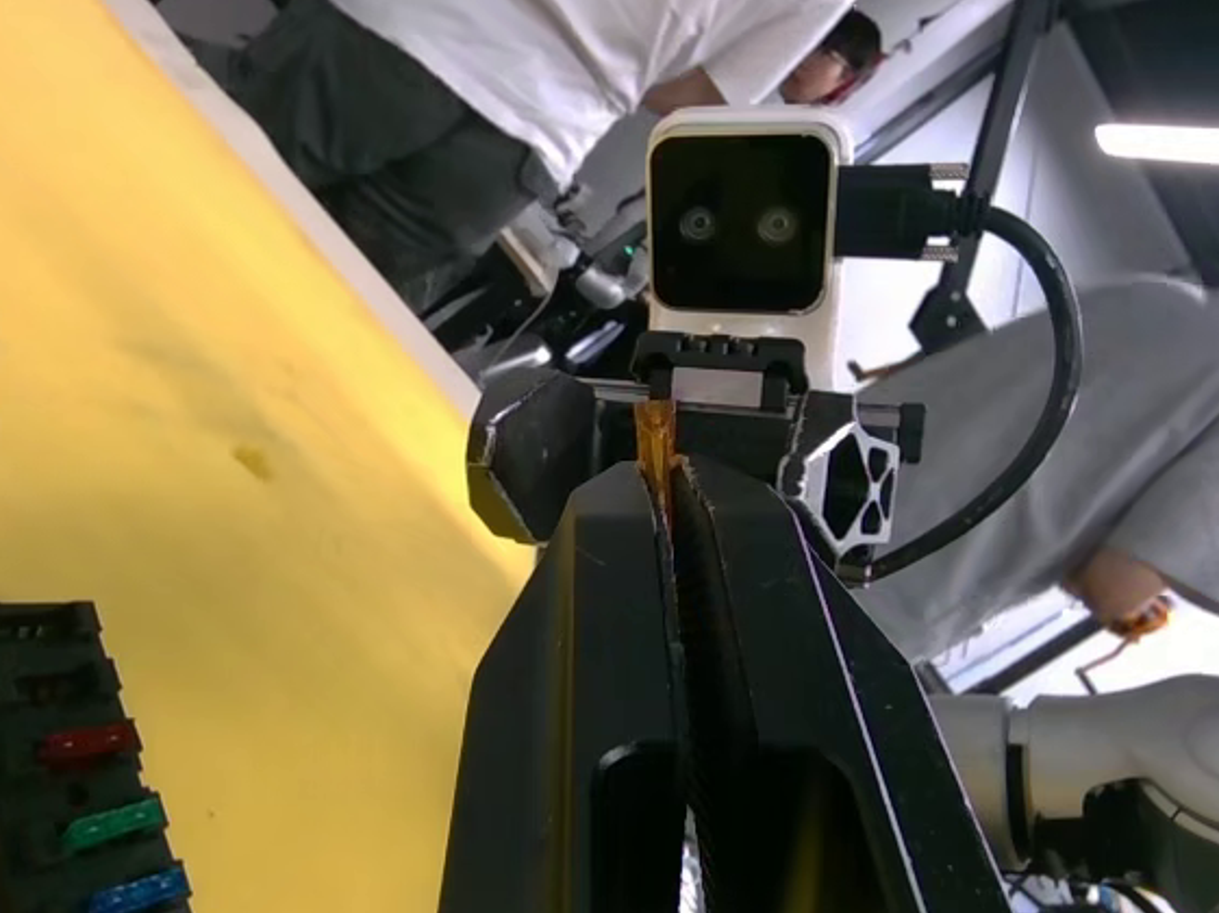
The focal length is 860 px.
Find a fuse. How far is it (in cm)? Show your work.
Pixel: (94, 829)
Opposite edges: (63, 839), (161, 810)
Apparent size = √((161 − 63)² + (839 − 810)²) = 102 px
True size ≈ 1.9 cm
Distance = focal length × true size ÷ apparent size = 860 × 1.9 ÷ 102 = 16.0 cm
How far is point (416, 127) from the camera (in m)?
0.96
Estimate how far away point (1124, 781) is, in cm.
31.8
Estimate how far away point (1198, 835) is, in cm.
29.9
